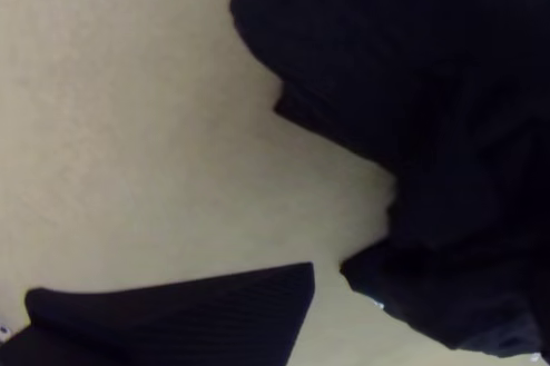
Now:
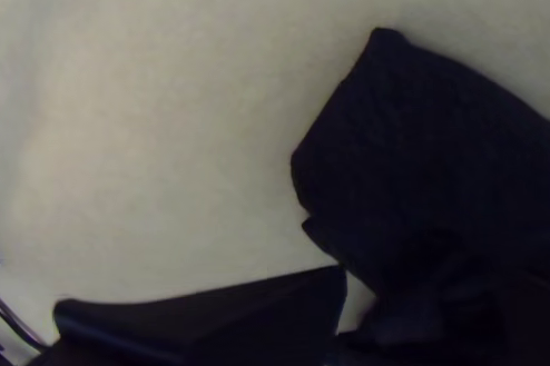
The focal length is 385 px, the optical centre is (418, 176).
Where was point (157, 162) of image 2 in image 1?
[94, 108]
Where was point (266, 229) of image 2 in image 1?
[240, 137]
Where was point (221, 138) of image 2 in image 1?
[152, 39]
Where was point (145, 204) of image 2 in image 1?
[99, 169]
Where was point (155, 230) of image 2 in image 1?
[122, 198]
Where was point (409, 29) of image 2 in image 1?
out of view
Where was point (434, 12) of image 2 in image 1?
out of view
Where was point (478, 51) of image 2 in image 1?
out of view
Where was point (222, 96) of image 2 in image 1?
out of view
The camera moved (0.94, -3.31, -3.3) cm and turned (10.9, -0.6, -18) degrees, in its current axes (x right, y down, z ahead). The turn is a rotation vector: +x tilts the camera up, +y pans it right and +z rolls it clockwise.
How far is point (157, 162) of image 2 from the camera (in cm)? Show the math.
Match in image 1: (94, 108)
Lens distortion: too large to triangulate
Depth by eye ~ 13.8 cm
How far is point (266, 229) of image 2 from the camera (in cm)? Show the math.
Match in image 1: (240, 137)
Lens distortion: too large to triangulate
Depth by eye ~ 16.4 cm
